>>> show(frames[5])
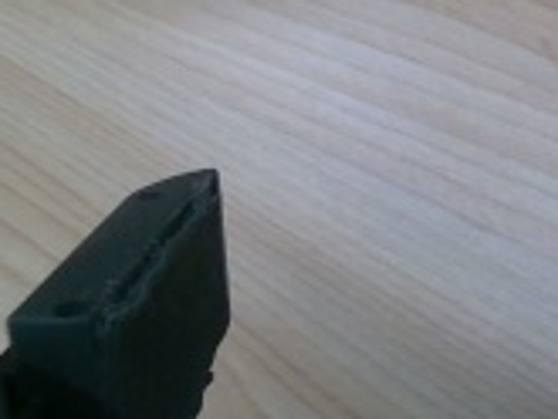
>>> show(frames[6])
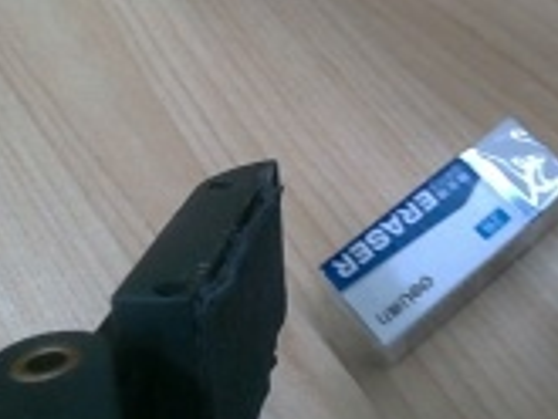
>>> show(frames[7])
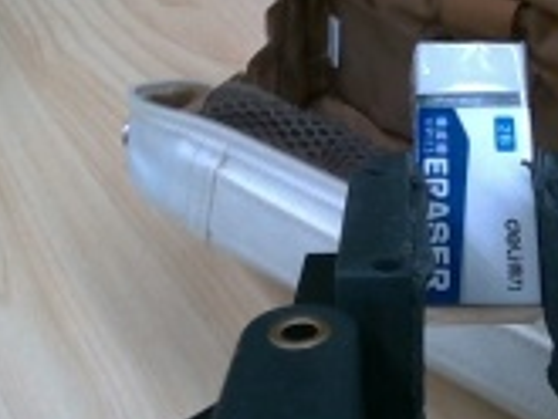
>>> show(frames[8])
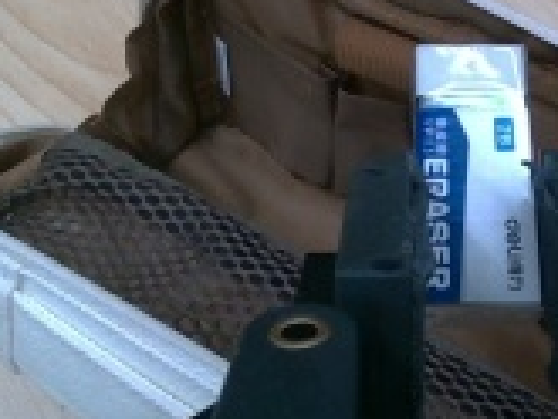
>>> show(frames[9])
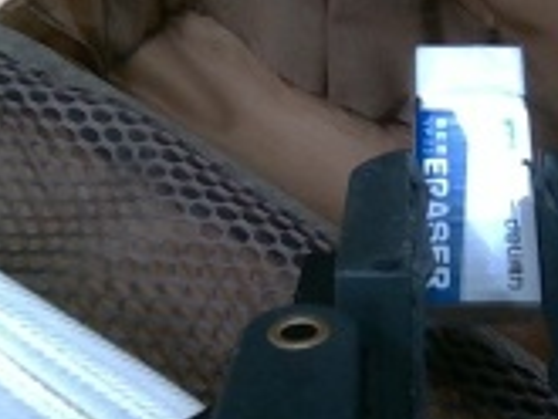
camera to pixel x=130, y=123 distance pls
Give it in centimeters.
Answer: 14.8cm.
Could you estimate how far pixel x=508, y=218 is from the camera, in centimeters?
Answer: 9.6cm.
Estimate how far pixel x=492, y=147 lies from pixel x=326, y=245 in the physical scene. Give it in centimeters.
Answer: 4.0cm.
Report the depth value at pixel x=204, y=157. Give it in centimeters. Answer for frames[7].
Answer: 20.3cm.
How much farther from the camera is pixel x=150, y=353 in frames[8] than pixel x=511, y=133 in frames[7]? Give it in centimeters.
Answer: 3.7cm.
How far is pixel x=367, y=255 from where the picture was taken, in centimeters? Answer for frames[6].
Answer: 11.5cm.
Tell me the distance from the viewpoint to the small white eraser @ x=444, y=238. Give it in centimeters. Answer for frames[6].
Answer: 11.4cm.
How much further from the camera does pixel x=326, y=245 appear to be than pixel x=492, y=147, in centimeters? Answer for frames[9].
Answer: 3.0cm.
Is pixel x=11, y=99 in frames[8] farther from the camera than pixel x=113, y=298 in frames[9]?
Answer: Yes.
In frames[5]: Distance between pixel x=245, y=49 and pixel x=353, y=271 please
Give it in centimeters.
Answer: 6.1cm.
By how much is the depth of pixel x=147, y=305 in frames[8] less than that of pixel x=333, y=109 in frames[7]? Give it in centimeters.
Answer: 12.4cm.
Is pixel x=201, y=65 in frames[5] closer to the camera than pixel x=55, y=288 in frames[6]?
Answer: No.
